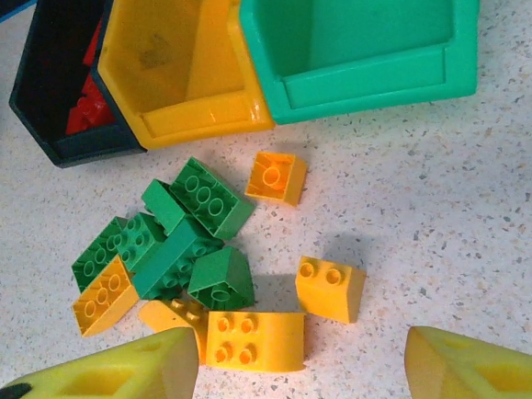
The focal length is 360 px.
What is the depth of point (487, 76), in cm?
21.4
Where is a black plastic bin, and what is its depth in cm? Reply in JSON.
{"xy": [51, 74], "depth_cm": 33.6}
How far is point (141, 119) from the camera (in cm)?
27.1
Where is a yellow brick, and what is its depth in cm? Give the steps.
Pixel: (329, 287)
Opposite edges: (296, 283), (360, 297)
Apparent size = √((360 − 296)² + (297 − 283)²) = 66 px
True size ≈ 3.8 cm
Depth = focal length × true size ÷ apparent size = 360 × 3.8 ÷ 66 = 20.7 cm
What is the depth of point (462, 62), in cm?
18.0
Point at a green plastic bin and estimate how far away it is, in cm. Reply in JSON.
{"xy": [333, 51], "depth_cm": 26.2}
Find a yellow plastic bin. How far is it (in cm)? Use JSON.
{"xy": [176, 70], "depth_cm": 31.3}
